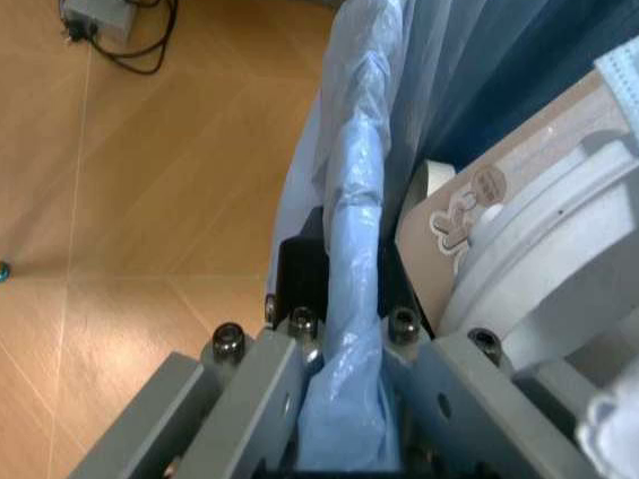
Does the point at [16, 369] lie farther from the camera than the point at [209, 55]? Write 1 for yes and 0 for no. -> 0
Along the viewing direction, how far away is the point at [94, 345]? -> 28.0 inches
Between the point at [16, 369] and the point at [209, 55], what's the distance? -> 25.7 inches
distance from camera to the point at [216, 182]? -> 33.2 inches
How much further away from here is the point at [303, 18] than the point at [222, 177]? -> 5.8 inches
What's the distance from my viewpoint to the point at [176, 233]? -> 31.4 inches
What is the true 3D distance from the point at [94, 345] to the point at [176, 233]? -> 9.1 inches
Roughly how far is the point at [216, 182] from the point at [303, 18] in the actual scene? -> 17.1 inches
